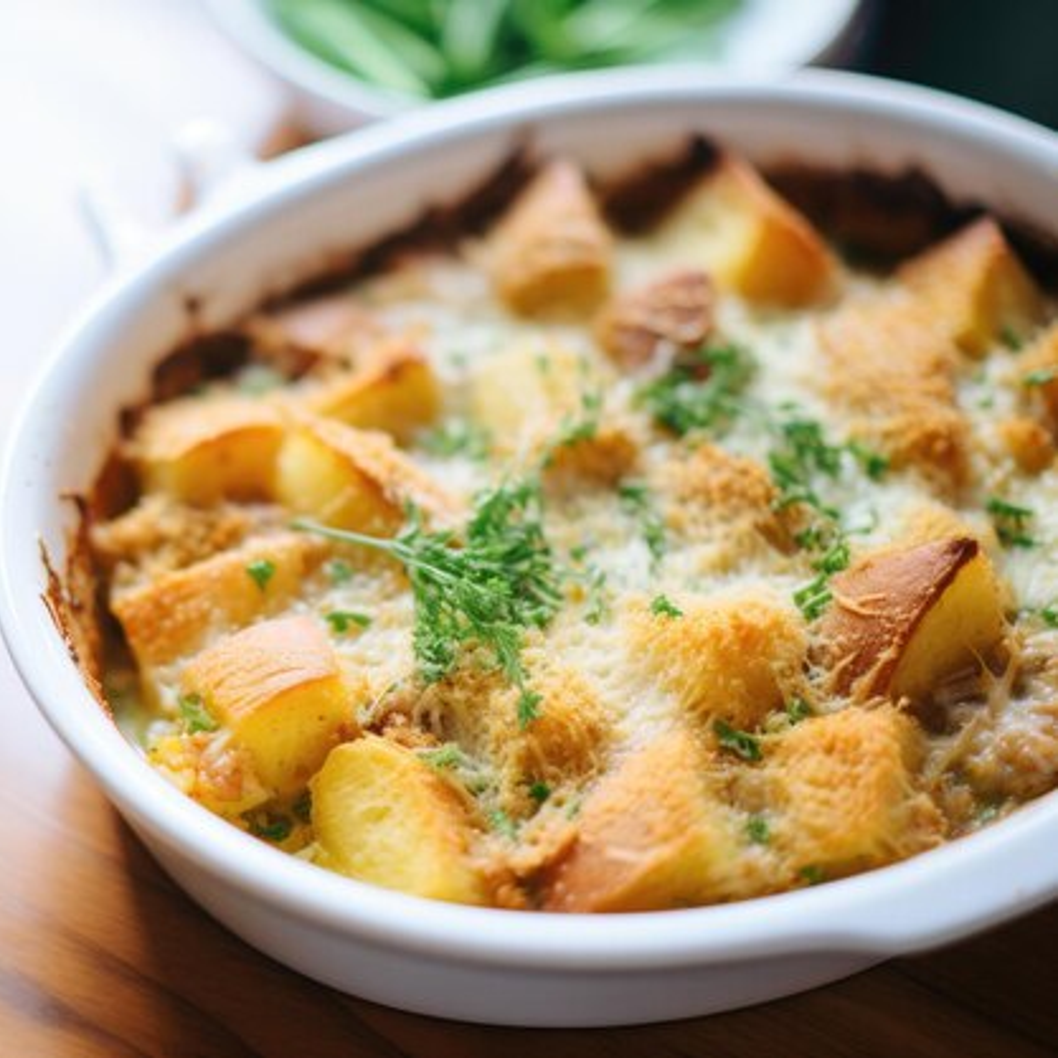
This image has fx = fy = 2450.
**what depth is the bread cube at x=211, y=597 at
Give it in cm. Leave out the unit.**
47.7

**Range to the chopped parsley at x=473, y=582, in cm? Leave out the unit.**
46.6

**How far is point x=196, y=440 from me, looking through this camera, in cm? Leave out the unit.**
49.7

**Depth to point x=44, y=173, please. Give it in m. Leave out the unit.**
0.638

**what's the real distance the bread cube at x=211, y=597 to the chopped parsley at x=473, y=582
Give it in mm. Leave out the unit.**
51

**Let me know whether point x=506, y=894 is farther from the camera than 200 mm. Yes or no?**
Yes

